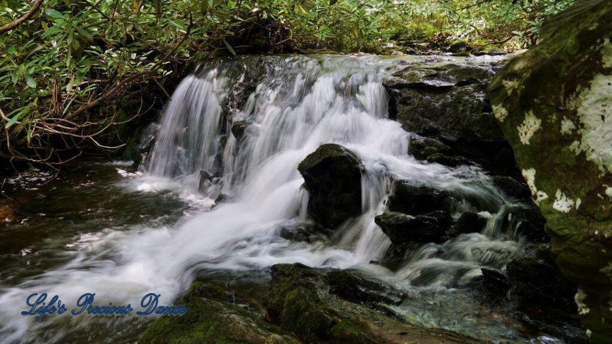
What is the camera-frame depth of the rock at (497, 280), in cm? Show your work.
Opposite edges: (482, 282), (510, 282)
Physical size across the line of sight ≈ 24.5 cm
Size in the image = 510 - 482 = 28 px
Focal length ≈ 420 px
Distance = focal length · physical size / size in the image = 420 · 24.5 / 28 = 367.5 cm
